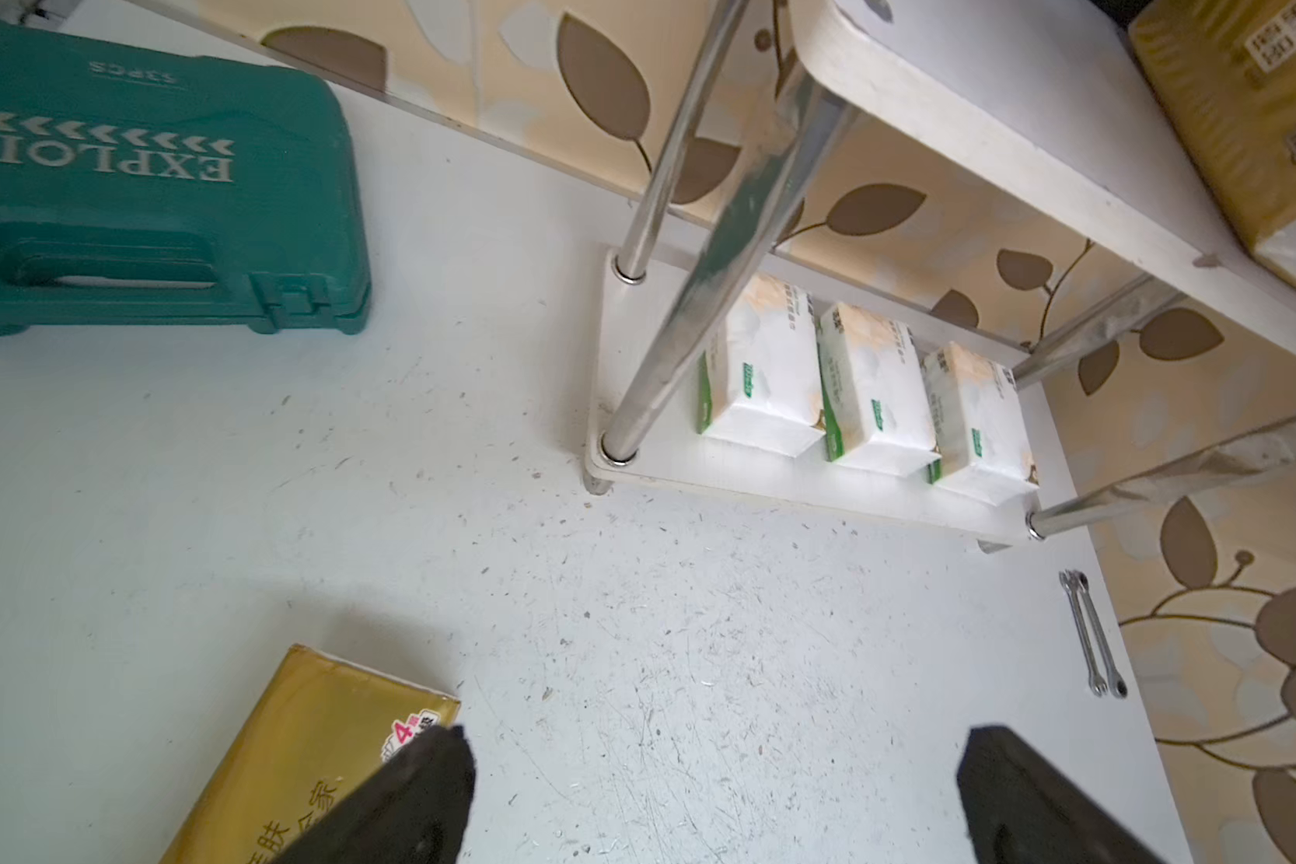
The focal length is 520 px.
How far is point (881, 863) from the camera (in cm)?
41.2
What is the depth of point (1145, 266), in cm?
20.9
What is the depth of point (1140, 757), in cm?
59.0
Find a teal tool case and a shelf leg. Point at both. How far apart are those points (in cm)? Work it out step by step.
Teal tool case: pixel (169, 181), depth ≈ 31.9 cm
Shelf leg: pixel (811, 117), depth ≈ 16.8 cm
Offset in the image plane ≈ 37.2 cm
Depth offset = 31.9 − 16.8 = 15.1 cm
Distance = √(offset in the image plane² + depth offset²) = √(37.2² + 15.1²) = 40.1 cm
